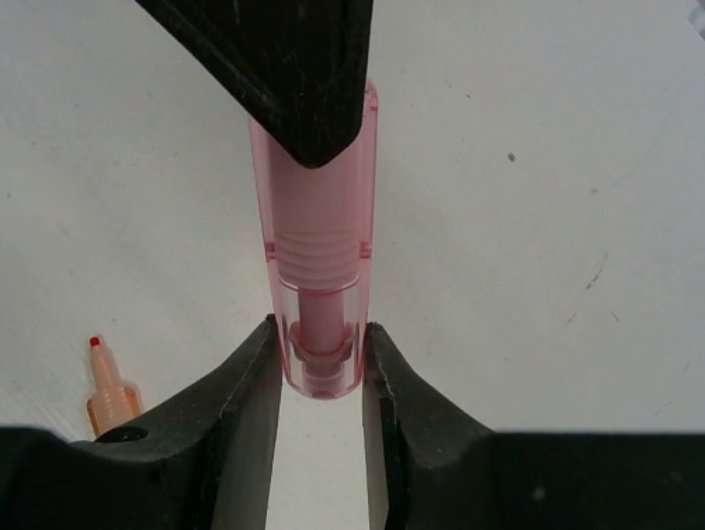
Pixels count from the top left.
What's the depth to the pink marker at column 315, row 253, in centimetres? 12.2 centimetres or so.
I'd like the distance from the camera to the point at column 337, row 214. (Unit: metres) Looks like 0.118 metres.
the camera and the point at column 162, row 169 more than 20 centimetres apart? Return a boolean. True
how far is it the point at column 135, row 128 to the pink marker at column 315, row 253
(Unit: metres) My estimate is 0.271 metres.
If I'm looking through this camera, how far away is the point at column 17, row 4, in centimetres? Roughly 33.6 centimetres from the viewpoint.
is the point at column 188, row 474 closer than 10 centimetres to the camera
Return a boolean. True
